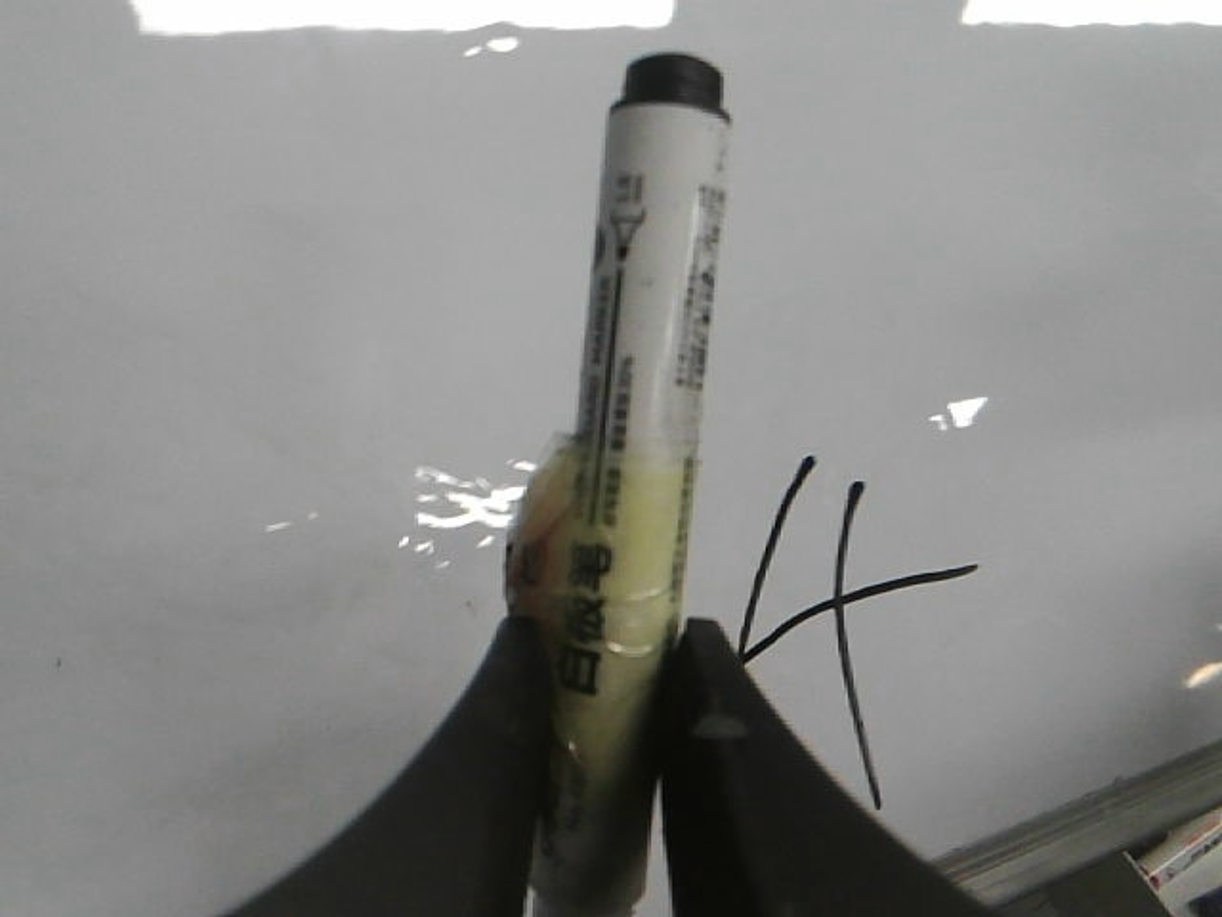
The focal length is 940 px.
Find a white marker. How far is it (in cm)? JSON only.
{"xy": [600, 539], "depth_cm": 10.9}
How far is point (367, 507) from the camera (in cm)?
21.7
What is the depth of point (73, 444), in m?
0.196
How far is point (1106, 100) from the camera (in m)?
0.308
